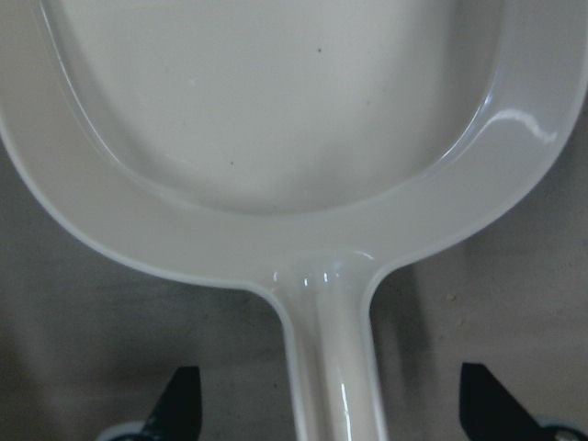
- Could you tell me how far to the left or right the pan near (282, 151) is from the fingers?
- Around 0.7 inches left.
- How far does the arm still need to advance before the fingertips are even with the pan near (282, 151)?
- The pan near (282, 151) is 2.0 inches ahead.
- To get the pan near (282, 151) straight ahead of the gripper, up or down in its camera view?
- Shift up.
